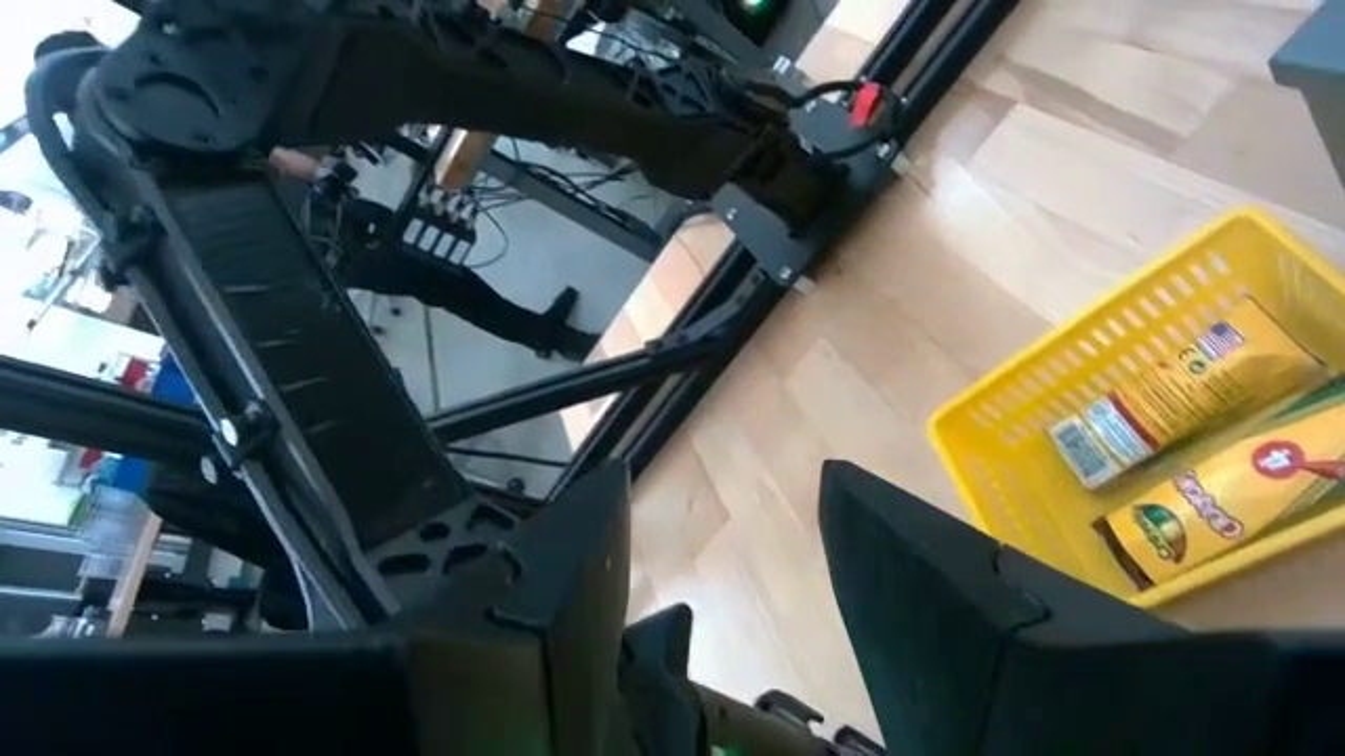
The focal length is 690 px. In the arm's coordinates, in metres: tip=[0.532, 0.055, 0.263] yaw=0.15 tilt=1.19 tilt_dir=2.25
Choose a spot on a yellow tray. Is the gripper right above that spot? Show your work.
Yellow tray: pixel (1068, 507)
Spot straight below the gripper: (1272, 673)
Error right in the picture ≈ -0.044 m
Error up in the picture ≈ 0.074 m
Picture right, in the arm's axes = (cos(yaw), sin(yaw)) = (cos(0.15), sin(0.15)) = (0.989, 0.149)
Picture up, in the arm's axes = (-sin(yaw), cos(yaw)) = (-0.149, 0.989)
Move = error right · picture right + error up · picture up = -0.044 · (0.989, 0.149) + 0.074 · (-0.149, 0.989) = (-0.055, 0.067) m
Target = tip + move = (0.532, 0.055) + (-0.055, 0.067) = (0.477, 0.122) m
Distance to move = √((-0.055)² + 0.067²) = 0.087 m
Lined up (within 0.02 m)? 0.087 ≥ 0.02, so no
